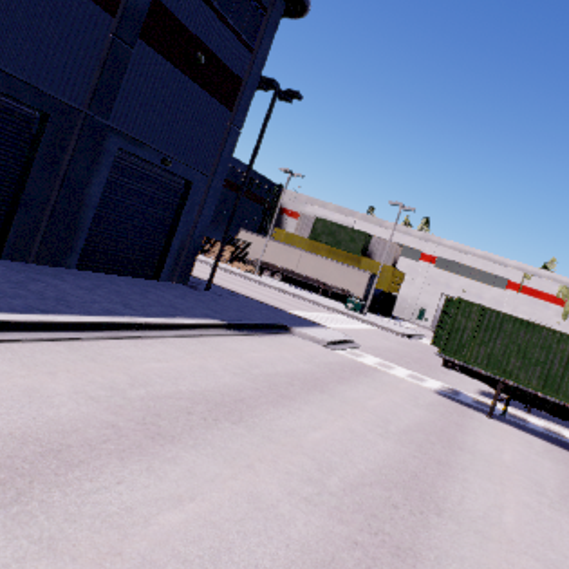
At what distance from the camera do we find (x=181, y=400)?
1075cm

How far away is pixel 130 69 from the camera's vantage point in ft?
64.3

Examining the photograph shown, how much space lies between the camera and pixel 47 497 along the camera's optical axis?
20.4 ft

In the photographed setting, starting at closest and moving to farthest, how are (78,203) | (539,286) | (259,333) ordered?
(78,203)
(259,333)
(539,286)

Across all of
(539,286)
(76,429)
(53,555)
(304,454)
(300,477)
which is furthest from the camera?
(539,286)

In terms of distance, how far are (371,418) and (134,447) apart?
7.26 meters

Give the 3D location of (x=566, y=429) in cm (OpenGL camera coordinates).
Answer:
(1182, -604, -2305)

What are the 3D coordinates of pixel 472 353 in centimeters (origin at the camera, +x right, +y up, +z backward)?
(673, -243, -1988)

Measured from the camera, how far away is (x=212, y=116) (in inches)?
964

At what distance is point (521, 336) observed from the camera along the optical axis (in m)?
19.0

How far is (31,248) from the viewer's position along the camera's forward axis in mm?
18628

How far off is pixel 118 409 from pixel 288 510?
3.27 meters

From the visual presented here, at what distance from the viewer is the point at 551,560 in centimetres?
852

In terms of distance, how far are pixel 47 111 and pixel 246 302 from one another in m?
13.0

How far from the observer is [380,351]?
28632 mm

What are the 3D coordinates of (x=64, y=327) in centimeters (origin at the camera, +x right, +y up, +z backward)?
(-447, -88, -1267)

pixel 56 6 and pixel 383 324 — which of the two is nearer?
pixel 56 6

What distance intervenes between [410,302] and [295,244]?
55.0 feet

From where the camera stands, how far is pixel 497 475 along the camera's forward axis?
12373mm

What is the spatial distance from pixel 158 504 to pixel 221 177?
2096 cm

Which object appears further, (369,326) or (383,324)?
(383,324)

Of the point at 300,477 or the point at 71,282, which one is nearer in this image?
the point at 300,477

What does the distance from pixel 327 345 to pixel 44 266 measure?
10802 mm
